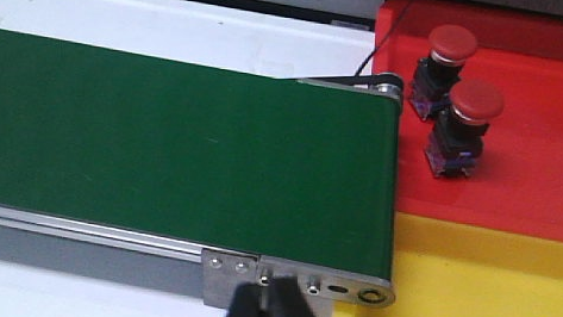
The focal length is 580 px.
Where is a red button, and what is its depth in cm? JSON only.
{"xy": [451, 41], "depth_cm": 45.8}
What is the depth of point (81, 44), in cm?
43.7
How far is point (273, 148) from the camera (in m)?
0.390
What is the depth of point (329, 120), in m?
0.408
